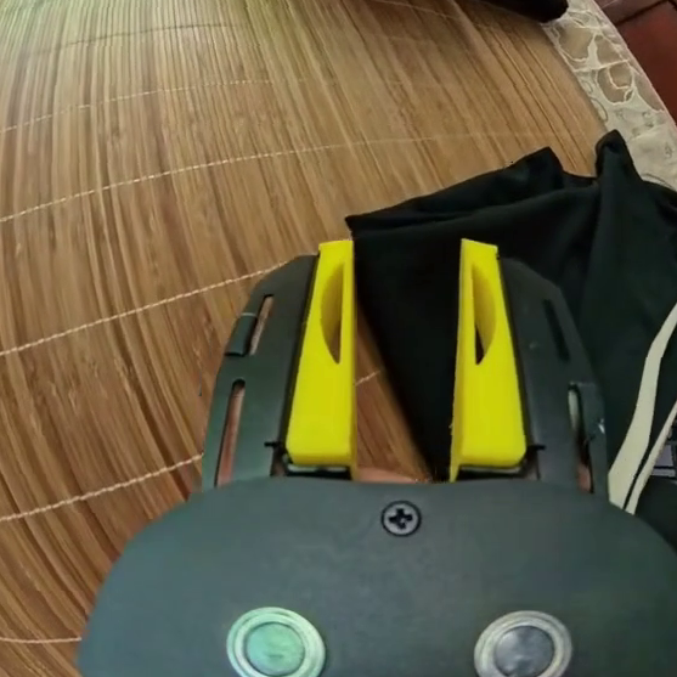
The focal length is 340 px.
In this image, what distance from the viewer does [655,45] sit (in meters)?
0.399

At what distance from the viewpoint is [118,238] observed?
0.192 metres

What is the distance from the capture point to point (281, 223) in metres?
0.231

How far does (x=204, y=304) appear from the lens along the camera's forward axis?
209 millimetres

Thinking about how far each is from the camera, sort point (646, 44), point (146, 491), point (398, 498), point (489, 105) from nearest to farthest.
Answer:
point (398, 498)
point (146, 491)
point (489, 105)
point (646, 44)

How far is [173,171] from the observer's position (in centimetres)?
20.7

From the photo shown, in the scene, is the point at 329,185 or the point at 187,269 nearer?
the point at 187,269

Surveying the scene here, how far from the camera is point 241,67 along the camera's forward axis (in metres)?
0.227

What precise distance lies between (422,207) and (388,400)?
15.3cm

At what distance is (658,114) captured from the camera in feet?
1.494

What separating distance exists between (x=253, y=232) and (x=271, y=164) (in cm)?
5.8

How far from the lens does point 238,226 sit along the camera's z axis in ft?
0.723

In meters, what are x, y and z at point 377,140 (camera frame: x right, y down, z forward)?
(0.030, -0.175, 0.269)

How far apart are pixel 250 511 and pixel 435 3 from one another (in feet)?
2.023

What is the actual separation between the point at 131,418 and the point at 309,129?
0.245 meters

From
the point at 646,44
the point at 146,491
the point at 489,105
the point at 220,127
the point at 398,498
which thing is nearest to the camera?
the point at 398,498

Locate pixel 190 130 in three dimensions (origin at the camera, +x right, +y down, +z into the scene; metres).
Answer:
(-0.117, -0.143, 0.211)

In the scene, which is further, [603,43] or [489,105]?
[603,43]

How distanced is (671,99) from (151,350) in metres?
1.168

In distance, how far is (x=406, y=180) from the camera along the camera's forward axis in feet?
0.900

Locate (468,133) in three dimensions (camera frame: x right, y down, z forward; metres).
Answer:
(0.142, -0.227, 0.315)

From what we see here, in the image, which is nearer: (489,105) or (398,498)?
(398,498)

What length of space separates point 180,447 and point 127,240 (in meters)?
0.129
